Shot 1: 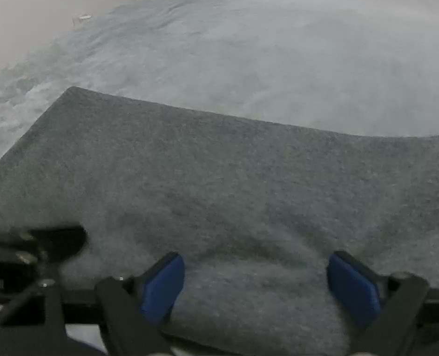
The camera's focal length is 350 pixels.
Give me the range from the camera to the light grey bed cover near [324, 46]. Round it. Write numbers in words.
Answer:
thirty-nine centimetres
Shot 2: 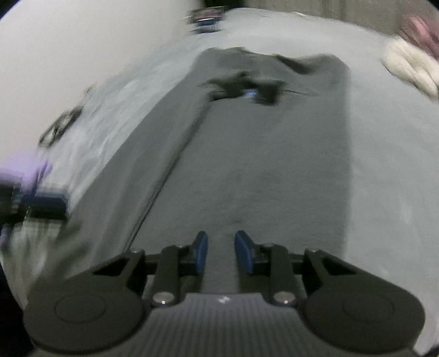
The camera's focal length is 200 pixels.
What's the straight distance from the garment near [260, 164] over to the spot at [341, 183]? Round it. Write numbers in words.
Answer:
eight centimetres
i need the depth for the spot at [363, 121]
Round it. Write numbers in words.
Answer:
twenty-three centimetres
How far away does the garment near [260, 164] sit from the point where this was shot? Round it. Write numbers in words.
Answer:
twenty centimetres
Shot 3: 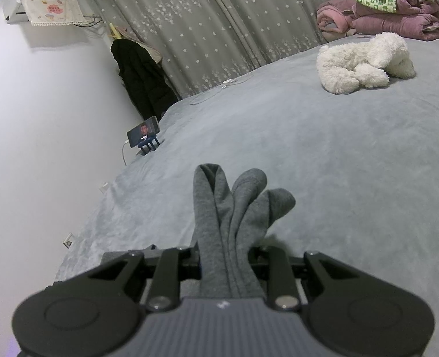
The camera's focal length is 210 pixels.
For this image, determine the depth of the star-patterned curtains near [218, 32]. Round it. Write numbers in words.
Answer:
one hundred eighty-seven centimetres
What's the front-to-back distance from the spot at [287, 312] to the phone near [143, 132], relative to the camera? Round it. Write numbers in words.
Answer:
seventy-nine centimetres
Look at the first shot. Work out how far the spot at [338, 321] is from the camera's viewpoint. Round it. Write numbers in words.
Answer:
twelve centimetres
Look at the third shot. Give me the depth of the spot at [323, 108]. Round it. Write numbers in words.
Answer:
thirty-nine centimetres
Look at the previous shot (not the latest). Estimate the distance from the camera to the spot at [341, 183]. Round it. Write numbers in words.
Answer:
seventeen centimetres
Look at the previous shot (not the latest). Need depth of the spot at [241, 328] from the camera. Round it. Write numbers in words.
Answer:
four centimetres
